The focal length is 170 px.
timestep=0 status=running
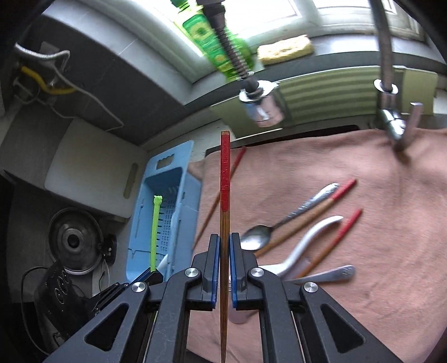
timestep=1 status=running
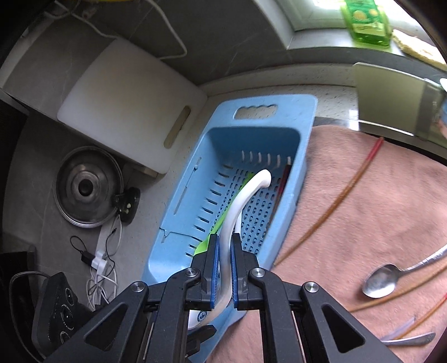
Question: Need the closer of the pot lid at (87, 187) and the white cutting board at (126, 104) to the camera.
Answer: white cutting board

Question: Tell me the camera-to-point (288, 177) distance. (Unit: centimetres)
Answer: 24.1

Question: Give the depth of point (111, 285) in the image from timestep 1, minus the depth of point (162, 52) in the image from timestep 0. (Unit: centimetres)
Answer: 14.5

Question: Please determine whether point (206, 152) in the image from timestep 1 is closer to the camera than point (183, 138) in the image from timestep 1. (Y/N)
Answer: Y

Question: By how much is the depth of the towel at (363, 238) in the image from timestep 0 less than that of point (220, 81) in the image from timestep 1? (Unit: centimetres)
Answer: 23.2

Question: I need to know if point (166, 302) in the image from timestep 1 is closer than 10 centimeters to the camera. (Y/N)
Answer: Y

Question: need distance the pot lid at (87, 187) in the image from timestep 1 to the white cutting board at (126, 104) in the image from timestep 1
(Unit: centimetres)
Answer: 34.5

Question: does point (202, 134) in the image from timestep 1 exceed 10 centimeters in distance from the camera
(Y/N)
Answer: Y

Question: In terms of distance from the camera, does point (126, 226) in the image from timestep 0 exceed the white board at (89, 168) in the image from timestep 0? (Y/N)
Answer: Y

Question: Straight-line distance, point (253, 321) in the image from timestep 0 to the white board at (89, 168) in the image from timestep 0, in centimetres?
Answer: 63.1

